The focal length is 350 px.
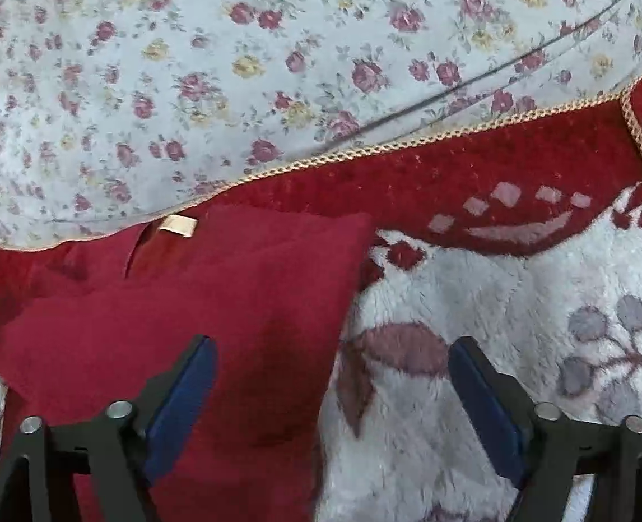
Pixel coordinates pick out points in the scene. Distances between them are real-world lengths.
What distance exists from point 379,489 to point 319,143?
0.26 metres

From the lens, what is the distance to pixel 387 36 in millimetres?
239

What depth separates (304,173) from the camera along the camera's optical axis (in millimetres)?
304

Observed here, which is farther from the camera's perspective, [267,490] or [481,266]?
[481,266]

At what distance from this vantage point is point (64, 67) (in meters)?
0.29

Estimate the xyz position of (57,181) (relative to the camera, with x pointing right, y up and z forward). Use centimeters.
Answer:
(-34.6, 9.6, 35.6)

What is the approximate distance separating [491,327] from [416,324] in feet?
0.14

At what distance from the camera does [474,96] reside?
0.832ft

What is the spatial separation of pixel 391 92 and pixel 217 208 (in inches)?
7.01

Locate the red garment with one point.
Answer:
(204, 307)

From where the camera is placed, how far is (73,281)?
1.008 ft

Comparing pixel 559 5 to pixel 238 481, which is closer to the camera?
pixel 238 481

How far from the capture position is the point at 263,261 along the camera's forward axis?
0.22 metres

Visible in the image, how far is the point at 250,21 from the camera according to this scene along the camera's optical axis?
0.821ft

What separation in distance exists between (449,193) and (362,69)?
0.12 metres

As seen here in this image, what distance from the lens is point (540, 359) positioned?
0.15 m

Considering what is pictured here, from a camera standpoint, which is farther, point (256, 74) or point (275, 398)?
point (256, 74)

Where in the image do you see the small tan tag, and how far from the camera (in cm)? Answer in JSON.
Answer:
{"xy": [178, 225], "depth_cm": 29.8}

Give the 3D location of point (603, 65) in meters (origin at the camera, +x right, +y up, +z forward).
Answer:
(0.260, 0.174, 0.205)
